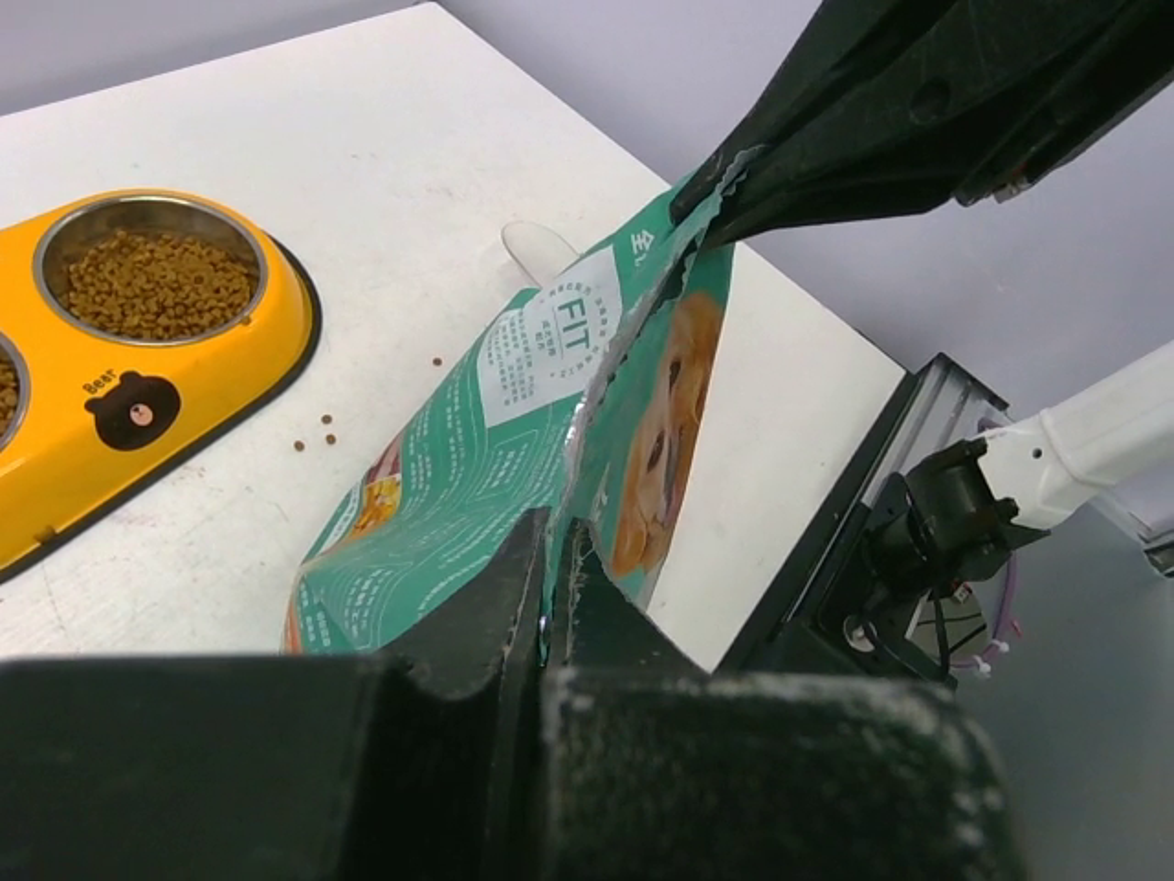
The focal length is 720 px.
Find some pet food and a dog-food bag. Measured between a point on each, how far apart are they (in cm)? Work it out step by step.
Pet food: at (156, 289), depth ~ 48.0 cm
Dog-food bag: at (520, 421), depth ~ 27.3 cm
Gap across the image ~ 28.0 cm
Depth gap = 48.0 - 27.3 = 20.7 cm
Distance = sqrt(gap across the image**2 + depth gap**2) = sqrt(28.0**2 + 20.7**2) = 34.8 cm
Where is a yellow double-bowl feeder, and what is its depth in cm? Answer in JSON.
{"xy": [112, 408], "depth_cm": 42.8}
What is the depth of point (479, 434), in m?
0.287
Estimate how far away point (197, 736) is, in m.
0.031
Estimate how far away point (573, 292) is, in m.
0.276
